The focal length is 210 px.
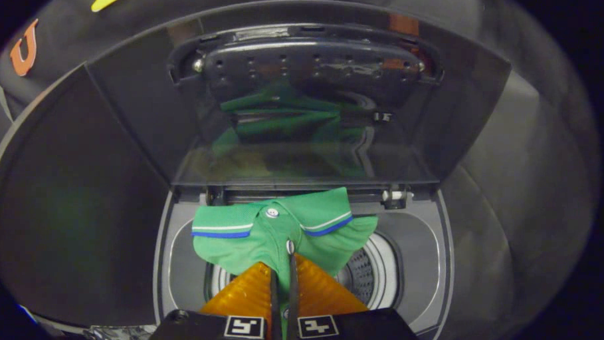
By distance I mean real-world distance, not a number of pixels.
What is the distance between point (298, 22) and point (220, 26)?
0.05 meters

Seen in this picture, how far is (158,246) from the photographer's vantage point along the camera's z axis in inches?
7.83

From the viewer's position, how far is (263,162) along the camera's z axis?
0.667 feet

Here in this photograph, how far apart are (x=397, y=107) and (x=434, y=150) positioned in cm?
8.1

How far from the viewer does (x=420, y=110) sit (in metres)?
0.15

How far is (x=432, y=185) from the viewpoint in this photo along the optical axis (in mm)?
236

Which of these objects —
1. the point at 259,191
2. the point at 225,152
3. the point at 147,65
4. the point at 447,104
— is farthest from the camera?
the point at 259,191

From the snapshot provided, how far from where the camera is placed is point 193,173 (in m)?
0.22

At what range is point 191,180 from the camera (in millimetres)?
228

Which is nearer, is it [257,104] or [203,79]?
[203,79]

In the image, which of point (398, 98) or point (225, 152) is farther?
point (225, 152)

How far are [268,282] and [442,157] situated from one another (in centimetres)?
21.6

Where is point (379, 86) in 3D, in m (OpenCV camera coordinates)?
(0.055, -0.067, 0.132)

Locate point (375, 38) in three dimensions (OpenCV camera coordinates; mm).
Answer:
(47, -93, 102)

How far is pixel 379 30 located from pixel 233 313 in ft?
0.62

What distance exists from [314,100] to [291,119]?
0.03 meters

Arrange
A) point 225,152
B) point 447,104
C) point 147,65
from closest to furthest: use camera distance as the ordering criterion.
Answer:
point 147,65
point 447,104
point 225,152

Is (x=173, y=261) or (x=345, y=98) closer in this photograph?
(x=345, y=98)

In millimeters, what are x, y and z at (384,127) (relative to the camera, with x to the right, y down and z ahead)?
(69, -40, 166)

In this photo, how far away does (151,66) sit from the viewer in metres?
0.11

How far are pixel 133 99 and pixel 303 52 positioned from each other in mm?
144

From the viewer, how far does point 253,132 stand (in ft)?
0.56

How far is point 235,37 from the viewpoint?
0.10 meters
